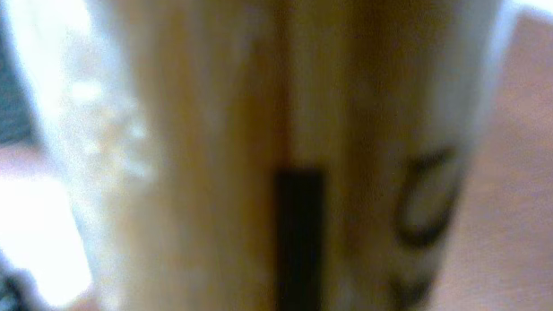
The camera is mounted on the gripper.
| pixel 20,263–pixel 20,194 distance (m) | 0.113 |
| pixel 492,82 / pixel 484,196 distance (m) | 0.143 |
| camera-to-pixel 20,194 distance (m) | 0.476 |
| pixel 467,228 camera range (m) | 0.325 |
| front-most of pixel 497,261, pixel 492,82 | pixel 497,261 |
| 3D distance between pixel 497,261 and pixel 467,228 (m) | 0.042 |
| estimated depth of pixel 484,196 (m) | 0.330 |
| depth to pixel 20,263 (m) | 0.442 |
